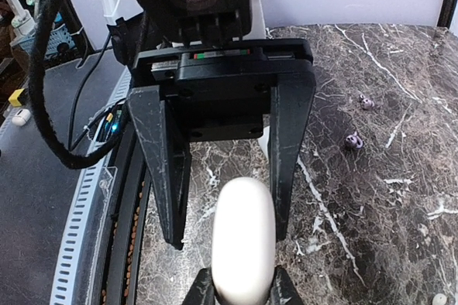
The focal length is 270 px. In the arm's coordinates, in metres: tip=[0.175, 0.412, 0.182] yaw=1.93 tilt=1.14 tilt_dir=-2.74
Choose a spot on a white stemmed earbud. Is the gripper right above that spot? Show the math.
White stemmed earbud: pixel (439, 299)
Spot straight below the gripper: (241, 280)
Error right in the picture ≈ 0.186 m
Error up in the picture ≈ -0.023 m
Picture right, in the arm's axes = (cos(yaw), sin(yaw)) = (cos(1.93), sin(1.93)) = (-0.352, 0.936)
Picture up, in the arm's axes = (-sin(yaw), cos(yaw)) = (-0.936, -0.352)
Move = error right × picture right + error up × picture up = 0.186 × (-0.352, 0.936) + (-0.023) × (-0.936, -0.352) = (-0.044, 0.182) m
Goal = tip + move = (0.175, 0.412) + (-0.044, 0.182) = (0.131, 0.594) m
Distance to move = √((-0.044)² + 0.182²) = 0.187 m
Lined up (within 0.02 m)? 0.187 ≥ 0.02, so no
